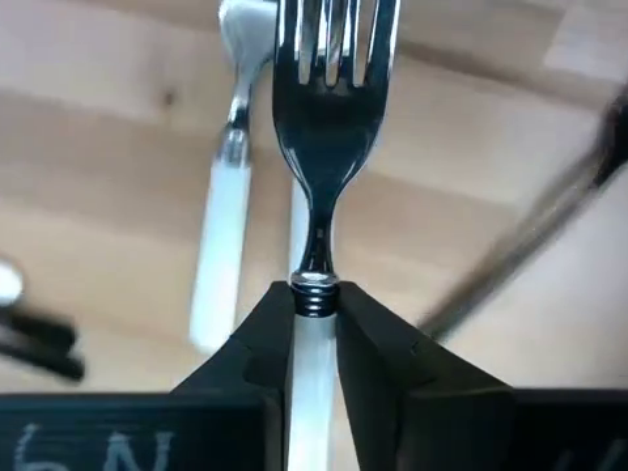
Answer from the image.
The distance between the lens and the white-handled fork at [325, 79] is 3.5 inches.
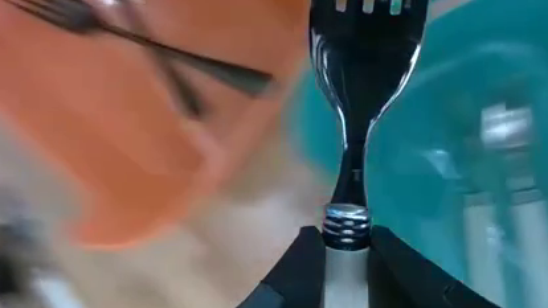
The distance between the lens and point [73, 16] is 13.4 inches.
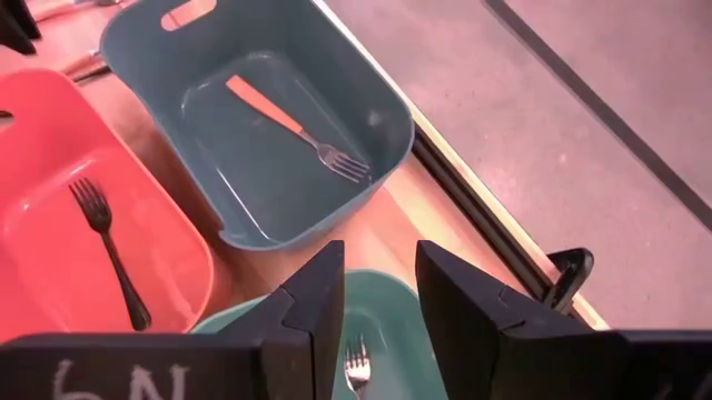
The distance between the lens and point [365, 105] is 14.4 inches.
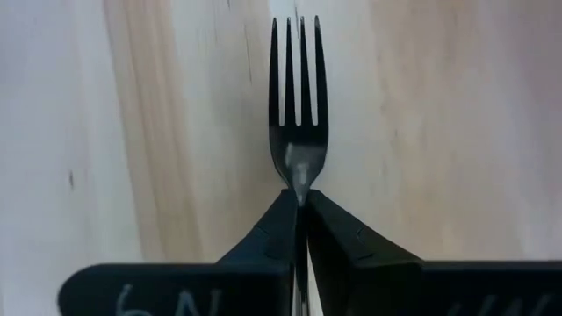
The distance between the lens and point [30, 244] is 4.9 inches.
